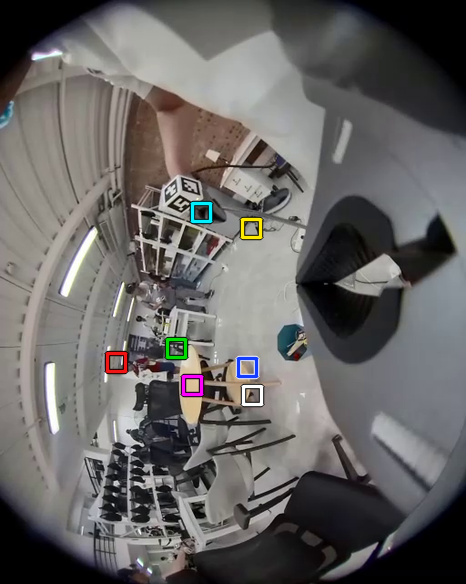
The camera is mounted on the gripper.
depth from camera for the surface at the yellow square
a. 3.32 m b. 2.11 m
b
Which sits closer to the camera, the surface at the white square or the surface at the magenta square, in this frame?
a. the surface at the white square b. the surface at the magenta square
b
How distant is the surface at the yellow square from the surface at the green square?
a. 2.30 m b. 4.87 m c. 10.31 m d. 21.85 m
a
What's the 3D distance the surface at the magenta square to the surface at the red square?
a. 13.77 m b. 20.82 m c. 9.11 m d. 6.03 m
d
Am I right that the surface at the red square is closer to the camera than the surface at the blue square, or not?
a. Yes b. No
b
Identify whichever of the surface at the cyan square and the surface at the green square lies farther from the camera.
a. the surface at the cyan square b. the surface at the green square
b
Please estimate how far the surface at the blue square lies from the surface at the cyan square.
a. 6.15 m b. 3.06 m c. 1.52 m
c
